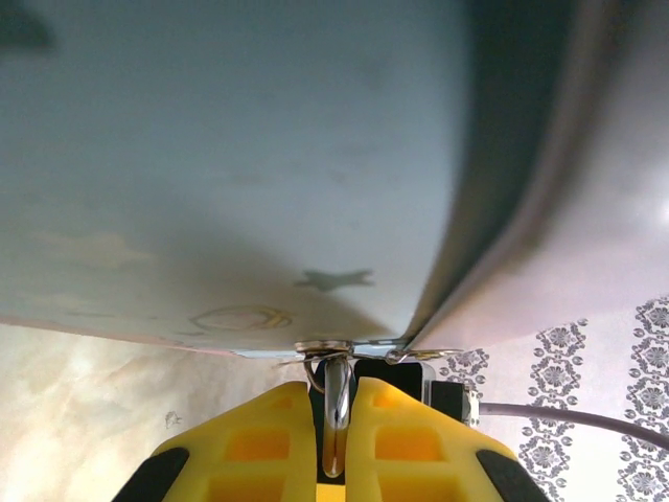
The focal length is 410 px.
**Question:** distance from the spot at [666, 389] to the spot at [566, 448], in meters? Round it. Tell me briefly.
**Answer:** 0.17 meters or so.

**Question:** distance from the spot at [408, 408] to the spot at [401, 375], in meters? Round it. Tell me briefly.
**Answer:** 0.15 meters or so.

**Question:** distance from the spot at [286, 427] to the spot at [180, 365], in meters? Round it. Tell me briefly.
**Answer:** 0.12 meters or so.

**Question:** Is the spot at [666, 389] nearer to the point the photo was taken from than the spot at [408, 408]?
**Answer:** No.

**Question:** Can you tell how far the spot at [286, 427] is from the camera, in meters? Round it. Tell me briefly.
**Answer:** About 0.07 meters.

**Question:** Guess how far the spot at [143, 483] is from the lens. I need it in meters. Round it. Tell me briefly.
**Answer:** I'd say 0.05 meters.

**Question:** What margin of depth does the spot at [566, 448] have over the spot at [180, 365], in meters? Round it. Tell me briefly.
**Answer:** Roughly 0.43 meters farther from the camera.

